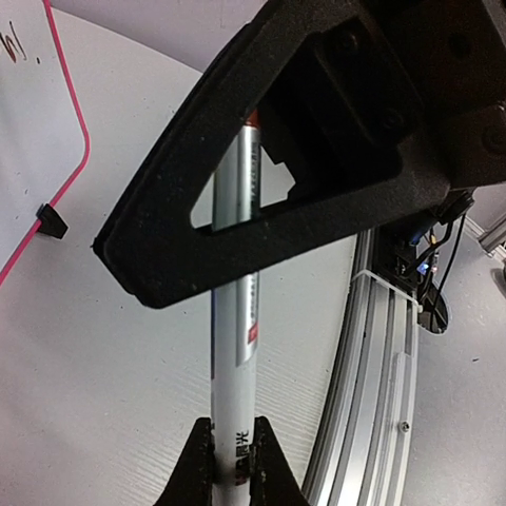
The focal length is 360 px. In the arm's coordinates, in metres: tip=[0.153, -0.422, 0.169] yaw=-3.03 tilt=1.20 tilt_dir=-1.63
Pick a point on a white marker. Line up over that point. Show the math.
White marker: at (235, 349)
Going straight down, the gripper lands at: (142, 469)
Offset right in the image ≈ -0.015 m (measured parallel to the ground, though from here the point appears right of the landing spot)
Offset up in the image ≈ 0.009 m
Image right, in the arm's axes = (cos(yaw), sin(yaw)) = (cos(-3.03), sin(-3.03)) = (-0.994, -0.111)
Image up, in the arm's axes = (-sin(yaw), cos(yaw)) = (0.111, -0.994)
Move = offset right × image right + offset up × image up = -0.015 × (-0.994, -0.111) + 0.009 × (0.111, -0.994) = (0.016, -0.007) m
New position = tip + move = (0.153, -0.422) + (0.016, -0.007) = (0.169, -0.429) m
Length of the move = √(0.016² + (-0.007)²) = 0.017 m
Lined up to begin with (within 0.02 m)? 0.017 < 0.02, so yes
